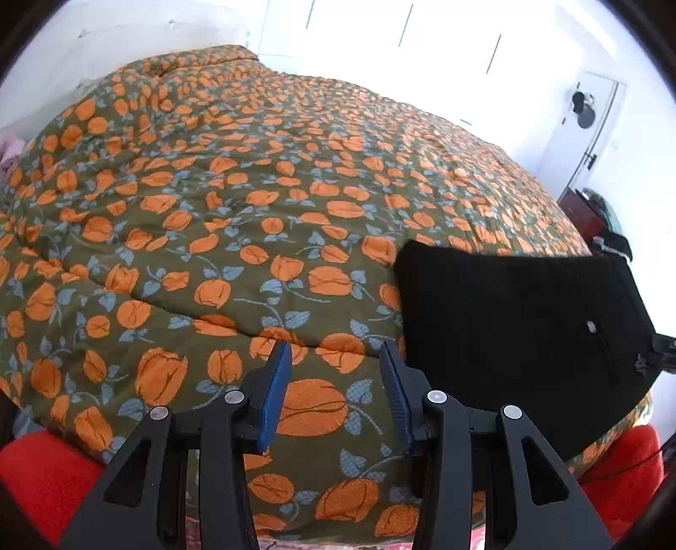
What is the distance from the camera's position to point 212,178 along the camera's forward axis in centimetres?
34.5

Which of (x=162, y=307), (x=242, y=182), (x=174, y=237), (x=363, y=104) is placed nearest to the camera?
(x=162, y=307)

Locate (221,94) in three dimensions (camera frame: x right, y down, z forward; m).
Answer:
(-0.372, -0.603, 0.627)

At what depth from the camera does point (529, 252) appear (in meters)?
0.423

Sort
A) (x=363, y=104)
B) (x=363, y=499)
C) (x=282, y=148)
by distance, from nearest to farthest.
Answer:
(x=363, y=499)
(x=282, y=148)
(x=363, y=104)

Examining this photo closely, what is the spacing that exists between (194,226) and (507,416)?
32.3 centimetres

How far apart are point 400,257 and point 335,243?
78 mm

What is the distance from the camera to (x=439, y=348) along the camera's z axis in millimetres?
212

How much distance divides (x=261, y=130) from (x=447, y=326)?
0.551 m

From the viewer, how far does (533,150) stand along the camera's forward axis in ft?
6.458

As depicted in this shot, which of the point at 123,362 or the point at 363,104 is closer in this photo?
the point at 123,362

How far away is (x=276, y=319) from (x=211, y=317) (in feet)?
0.185

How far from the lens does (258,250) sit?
263mm

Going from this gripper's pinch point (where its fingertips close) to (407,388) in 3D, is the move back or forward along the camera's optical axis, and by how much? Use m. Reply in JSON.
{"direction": "back", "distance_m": 0.048}

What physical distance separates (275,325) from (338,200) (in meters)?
0.226

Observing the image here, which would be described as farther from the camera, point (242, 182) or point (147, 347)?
point (242, 182)

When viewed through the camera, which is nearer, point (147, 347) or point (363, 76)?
point (147, 347)

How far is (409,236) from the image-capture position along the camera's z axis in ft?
1.134

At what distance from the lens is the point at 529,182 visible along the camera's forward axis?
0.898 meters

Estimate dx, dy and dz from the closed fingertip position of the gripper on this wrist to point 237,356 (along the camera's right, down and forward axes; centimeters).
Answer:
(-7.4, 2.4, 5.2)

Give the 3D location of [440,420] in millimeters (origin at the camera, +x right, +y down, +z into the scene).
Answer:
(32, 42, 66)

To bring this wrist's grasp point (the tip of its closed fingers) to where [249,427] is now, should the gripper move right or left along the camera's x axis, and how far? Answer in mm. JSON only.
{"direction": "left", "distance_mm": 26}

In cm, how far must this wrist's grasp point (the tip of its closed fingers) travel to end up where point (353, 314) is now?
10.7

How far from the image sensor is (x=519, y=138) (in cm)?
190.0

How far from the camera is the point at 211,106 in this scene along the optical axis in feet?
1.784

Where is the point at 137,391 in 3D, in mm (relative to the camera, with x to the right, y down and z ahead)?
(-150, 84, 141)

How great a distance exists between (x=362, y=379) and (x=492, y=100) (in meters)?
2.673
